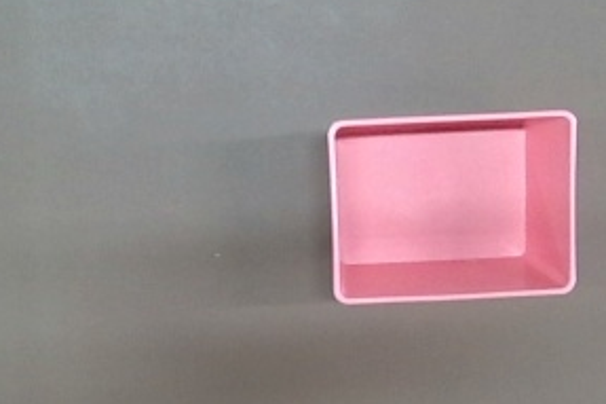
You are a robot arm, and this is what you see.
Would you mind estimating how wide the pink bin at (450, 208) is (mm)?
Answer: 153 millimetres
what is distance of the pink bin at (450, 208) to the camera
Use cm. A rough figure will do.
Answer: 55 centimetres
